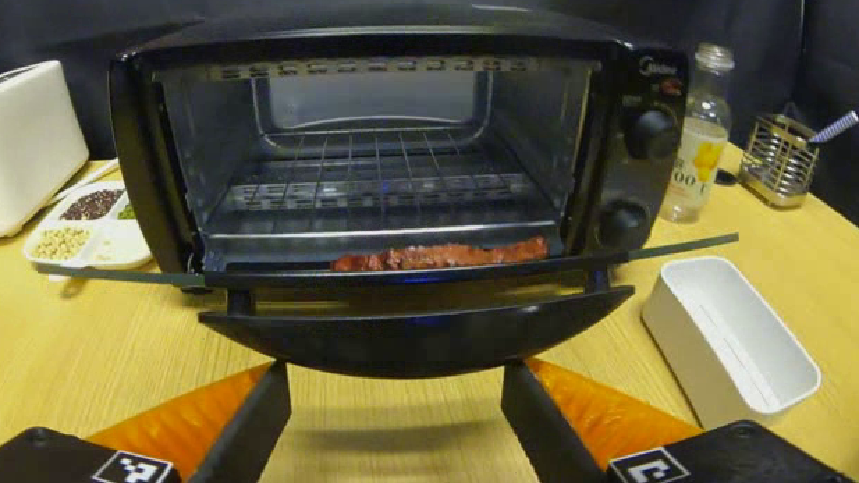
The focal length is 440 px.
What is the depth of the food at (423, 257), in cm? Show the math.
Physical size ~ 13.6 cm
Edge pixels: (331, 265), (548, 248)
Apparent size = sqrt((548 - 331)**2 + (265 - 248)**2) = 218 px
Depth = focal length * physical size / apparent size = 440 * 13.6 / 218 = 27.4 cm
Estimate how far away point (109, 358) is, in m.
0.221
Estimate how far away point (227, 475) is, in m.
0.079
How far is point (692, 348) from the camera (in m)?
0.194
